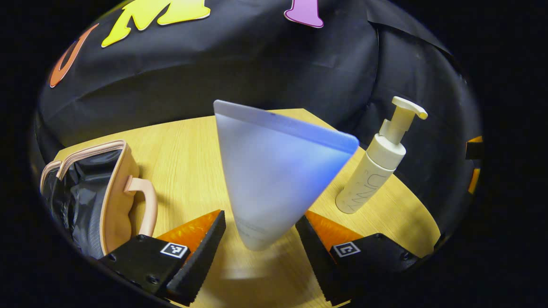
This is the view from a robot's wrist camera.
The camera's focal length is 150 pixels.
The distance between the camera and the white pump bottle located at column 373, row 167 comes out to 0.153 m.
The surface at column 167, row 126 lies at roughly 0.352 m from the camera.
When the surface at column 230, row 233 and the surface at column 357, row 63 are compared by distance to the camera, the closer is the surface at column 230, row 233.
The estimated depth of the surface at column 212, row 82 from the camera is 0.356 m.
